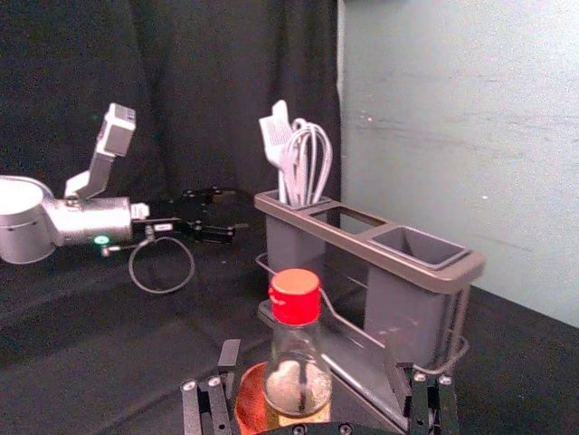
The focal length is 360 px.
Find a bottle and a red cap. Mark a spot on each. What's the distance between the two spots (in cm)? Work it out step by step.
Bottle: pixel (298, 376), depth ~ 21.9 cm
Red cap: pixel (294, 289), depth ~ 20.5 cm
Difference across the image ~ 5.7 cm
Depth difference = 21.9 - 20.5 = 1.4 cm
Distance = sqrt(difference across the image**2 + depth difference**2) = sqrt(5.7**2 + 1.4**2) = 5.9 cm
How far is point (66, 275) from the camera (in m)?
0.56
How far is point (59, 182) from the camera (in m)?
0.78
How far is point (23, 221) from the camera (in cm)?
39.0
